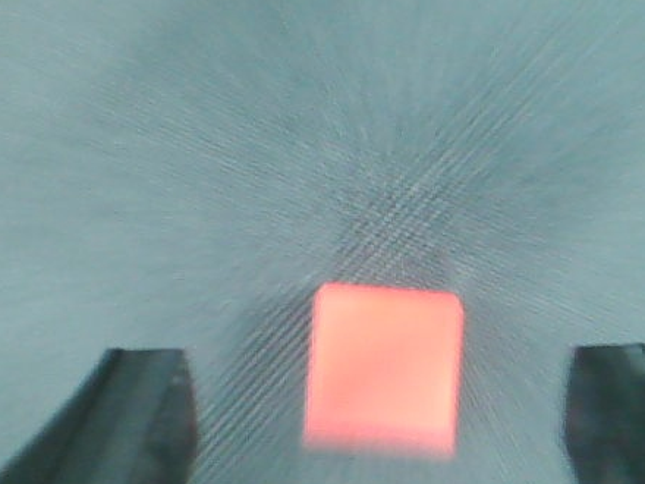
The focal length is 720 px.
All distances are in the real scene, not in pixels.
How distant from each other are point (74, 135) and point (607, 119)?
0.162m

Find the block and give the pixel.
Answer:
[386,370]

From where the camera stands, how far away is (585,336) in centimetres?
21.4

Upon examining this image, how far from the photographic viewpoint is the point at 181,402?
11.0 cm

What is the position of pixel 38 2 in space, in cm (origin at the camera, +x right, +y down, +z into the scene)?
(-8.7, -7.4, 22.7)

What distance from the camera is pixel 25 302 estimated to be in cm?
22.4

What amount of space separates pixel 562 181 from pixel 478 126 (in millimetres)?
30

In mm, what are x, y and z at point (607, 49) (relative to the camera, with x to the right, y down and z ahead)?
(87, -59, 215)

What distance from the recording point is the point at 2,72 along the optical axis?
0.743 ft

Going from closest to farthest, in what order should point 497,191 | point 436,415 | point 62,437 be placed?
point 62,437 → point 436,415 → point 497,191

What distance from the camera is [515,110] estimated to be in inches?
8.51

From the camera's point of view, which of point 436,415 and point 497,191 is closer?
point 436,415

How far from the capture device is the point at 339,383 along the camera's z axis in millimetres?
188

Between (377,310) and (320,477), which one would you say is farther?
(320,477)

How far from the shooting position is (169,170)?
8.76 inches

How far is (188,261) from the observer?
0.222 meters

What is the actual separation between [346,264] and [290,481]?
0.065 meters

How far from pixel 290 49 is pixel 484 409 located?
0.405ft
